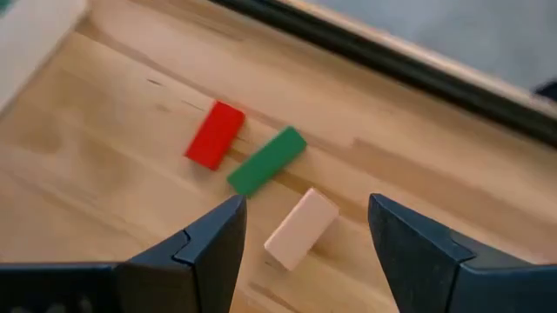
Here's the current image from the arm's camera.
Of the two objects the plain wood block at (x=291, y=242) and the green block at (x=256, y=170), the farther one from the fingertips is the green block.
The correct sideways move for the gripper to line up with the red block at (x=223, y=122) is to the left.
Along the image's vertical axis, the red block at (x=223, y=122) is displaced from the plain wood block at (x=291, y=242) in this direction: up.
